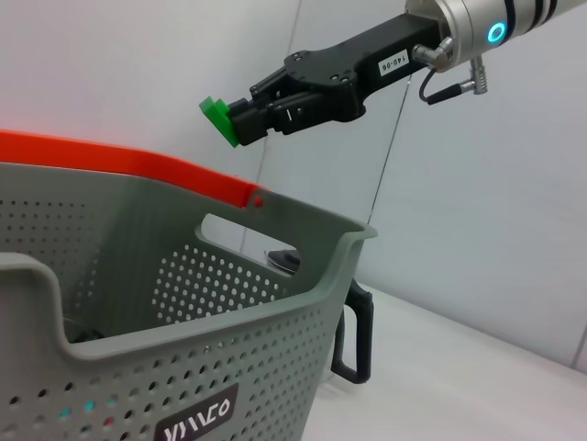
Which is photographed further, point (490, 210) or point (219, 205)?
point (490, 210)

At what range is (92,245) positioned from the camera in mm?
492

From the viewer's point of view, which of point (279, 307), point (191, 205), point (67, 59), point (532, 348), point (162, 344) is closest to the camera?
point (162, 344)

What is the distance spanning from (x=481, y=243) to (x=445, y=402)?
0.373m

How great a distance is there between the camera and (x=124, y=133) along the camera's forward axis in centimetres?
50.6

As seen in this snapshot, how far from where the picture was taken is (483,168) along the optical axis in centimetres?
90.9

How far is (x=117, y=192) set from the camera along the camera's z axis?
0.496 m

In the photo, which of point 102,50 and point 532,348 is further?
point 532,348

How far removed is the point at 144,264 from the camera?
1.692 feet

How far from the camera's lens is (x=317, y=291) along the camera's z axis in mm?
334

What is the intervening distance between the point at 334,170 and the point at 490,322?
35.8 cm

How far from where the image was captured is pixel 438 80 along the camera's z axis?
36.99 inches

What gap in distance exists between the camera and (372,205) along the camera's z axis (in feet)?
3.294

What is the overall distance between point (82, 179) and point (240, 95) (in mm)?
218

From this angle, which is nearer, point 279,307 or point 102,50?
point 279,307

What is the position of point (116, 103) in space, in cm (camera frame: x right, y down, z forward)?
(-14.9, -10.5, 48.9)

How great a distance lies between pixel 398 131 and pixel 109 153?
0.616m

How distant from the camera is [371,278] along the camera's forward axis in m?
1.017

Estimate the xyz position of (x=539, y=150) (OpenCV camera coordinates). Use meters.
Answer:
(0.387, -0.114, 0.865)

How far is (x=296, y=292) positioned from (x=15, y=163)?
0.769ft

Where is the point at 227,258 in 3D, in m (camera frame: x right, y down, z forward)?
(-0.052, 0.030, 0.486)

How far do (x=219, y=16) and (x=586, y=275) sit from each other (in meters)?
0.648

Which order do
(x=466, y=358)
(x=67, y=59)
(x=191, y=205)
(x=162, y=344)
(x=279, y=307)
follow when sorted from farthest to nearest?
(x=466, y=358)
(x=191, y=205)
(x=67, y=59)
(x=279, y=307)
(x=162, y=344)
